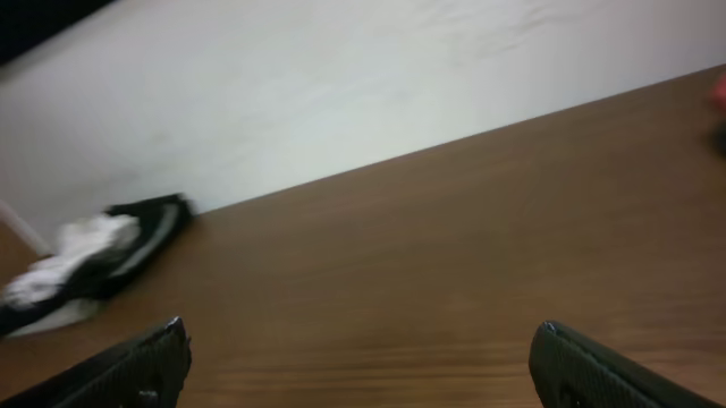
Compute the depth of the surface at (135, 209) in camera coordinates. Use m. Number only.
0.749

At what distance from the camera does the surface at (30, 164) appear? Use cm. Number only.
78.1

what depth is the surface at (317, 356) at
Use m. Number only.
0.327

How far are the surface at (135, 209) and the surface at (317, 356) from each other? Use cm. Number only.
60.9

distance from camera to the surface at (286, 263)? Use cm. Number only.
47.9

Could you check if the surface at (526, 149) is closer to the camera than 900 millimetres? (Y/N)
Y

